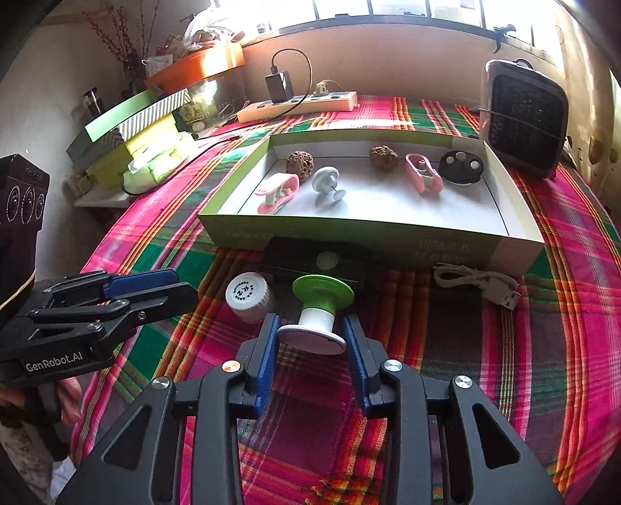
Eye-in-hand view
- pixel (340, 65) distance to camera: 447 mm
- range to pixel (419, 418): 52 mm
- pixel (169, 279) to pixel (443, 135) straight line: 278 mm
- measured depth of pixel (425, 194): 184 mm
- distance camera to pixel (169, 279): 156 mm
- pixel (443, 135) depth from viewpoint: 188 mm
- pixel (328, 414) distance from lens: 100 mm
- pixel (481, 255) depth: 115 mm
